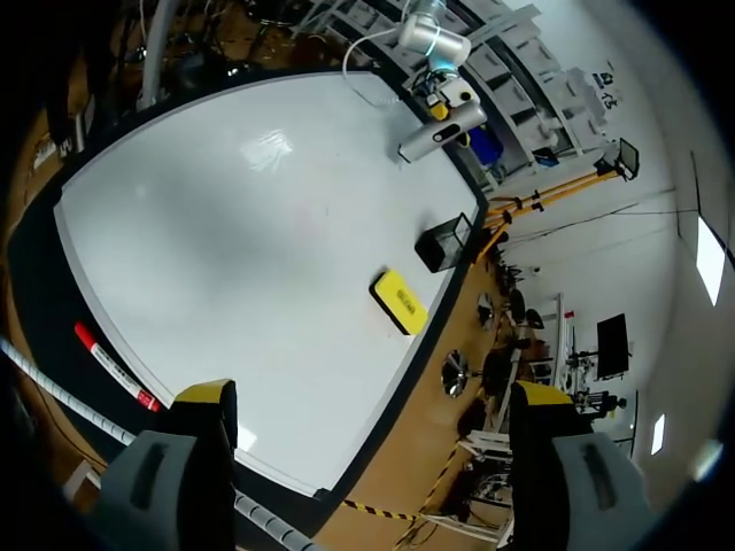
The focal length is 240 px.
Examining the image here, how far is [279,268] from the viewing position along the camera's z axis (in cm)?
29.4

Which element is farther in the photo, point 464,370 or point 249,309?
point 464,370

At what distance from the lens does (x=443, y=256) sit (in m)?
0.461

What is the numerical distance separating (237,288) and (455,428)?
1.972 metres

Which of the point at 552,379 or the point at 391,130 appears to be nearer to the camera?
the point at 391,130

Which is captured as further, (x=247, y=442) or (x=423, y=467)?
(x=423, y=467)

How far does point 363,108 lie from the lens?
48.8 centimetres

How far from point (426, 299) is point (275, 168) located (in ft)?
1.161

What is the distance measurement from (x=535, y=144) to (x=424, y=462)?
2530mm

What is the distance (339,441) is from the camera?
0.930 feet

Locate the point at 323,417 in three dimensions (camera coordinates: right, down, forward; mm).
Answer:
(-67, 181, 281)

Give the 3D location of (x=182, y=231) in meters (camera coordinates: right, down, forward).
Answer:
(-0.229, -0.060, 0.219)

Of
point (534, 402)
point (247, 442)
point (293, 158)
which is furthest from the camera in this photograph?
point (293, 158)

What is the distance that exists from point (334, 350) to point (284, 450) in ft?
0.512

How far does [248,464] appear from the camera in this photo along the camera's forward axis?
0.200 m

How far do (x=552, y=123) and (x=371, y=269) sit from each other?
6.207 ft

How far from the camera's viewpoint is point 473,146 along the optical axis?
1585mm

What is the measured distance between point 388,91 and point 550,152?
1.585 metres

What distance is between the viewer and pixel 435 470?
1387 millimetres

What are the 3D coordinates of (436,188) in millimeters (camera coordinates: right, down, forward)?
(166, -241, 586)

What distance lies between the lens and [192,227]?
0.229 metres

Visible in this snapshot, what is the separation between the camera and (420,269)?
1.529ft

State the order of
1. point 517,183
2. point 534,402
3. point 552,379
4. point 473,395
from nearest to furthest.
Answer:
point 534,402 < point 552,379 < point 473,395 < point 517,183
